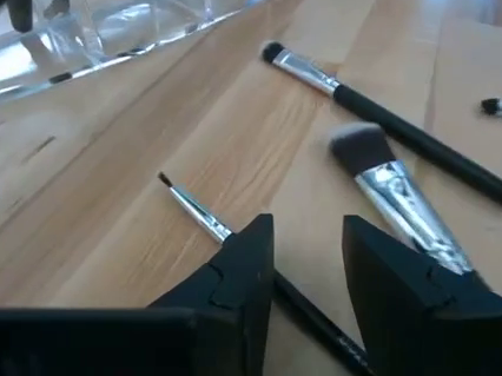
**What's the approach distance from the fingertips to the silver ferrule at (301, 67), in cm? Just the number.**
9.7

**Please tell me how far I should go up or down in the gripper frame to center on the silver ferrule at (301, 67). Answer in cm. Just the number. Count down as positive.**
-3.8

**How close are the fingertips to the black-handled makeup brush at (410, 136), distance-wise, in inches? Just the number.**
2.7

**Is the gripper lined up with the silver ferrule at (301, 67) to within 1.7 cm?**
No

